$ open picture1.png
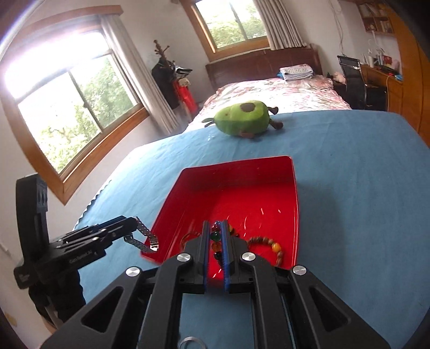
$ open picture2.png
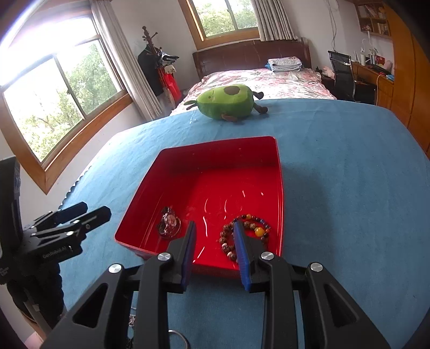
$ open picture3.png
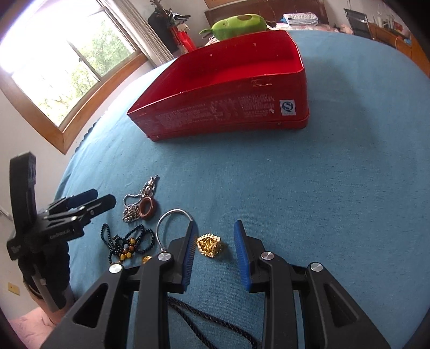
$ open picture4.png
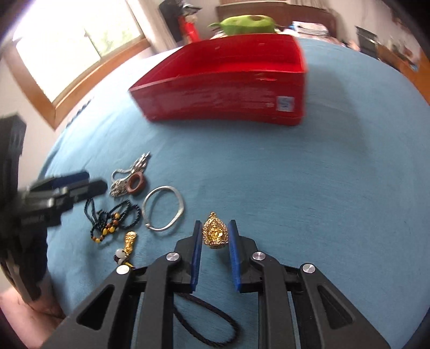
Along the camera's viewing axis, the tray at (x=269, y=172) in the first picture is 32.3 centimeters out.
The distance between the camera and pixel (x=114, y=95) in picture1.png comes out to 147.2 centimeters.
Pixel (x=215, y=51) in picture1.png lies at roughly 201.5 centimeters from the camera.
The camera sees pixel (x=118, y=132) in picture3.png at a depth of 37.1 centimeters.
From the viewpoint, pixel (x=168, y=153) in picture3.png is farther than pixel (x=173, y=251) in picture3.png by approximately 13.9 centimeters.
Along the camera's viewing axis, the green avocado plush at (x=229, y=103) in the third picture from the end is 43.9 centimeters out.
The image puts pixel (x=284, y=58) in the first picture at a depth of 172.5 centimeters.
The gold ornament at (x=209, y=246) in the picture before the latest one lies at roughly 13.4 centimeters from the camera.
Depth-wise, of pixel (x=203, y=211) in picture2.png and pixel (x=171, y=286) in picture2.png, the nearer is pixel (x=171, y=286) in picture2.png.
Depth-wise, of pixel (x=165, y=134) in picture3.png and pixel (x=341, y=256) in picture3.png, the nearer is pixel (x=341, y=256) in picture3.png.
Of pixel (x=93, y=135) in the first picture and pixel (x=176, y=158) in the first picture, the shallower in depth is pixel (x=176, y=158) in the first picture.
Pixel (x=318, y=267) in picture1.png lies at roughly 18.8 centimeters from the camera.
